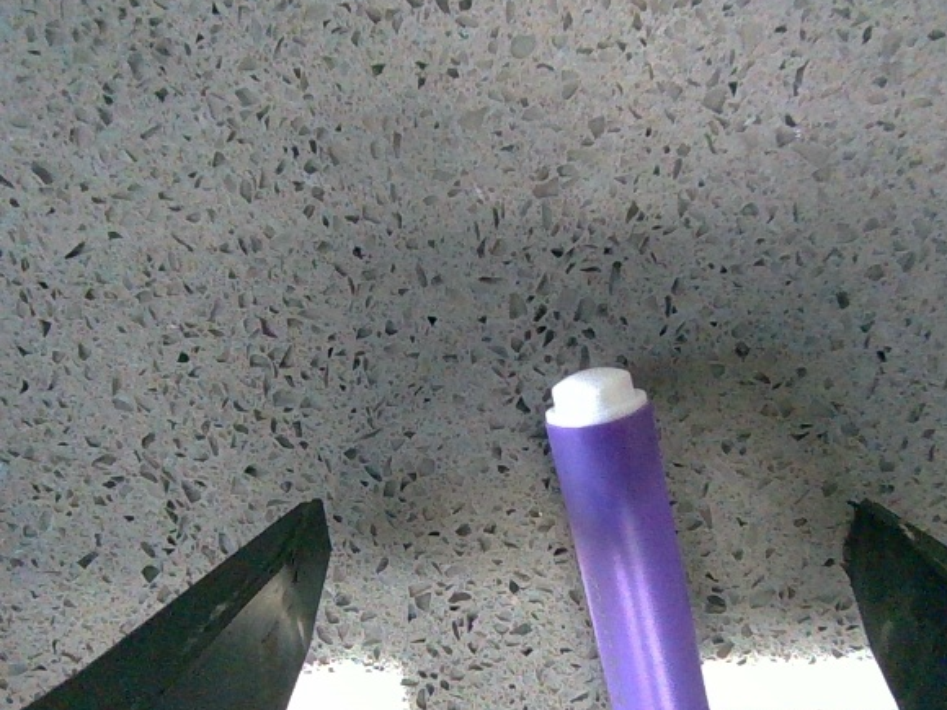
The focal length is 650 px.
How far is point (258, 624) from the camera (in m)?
0.078
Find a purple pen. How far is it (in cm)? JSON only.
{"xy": [600, 418], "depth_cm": 9.1}
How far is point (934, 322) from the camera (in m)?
0.100
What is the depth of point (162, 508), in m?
0.107
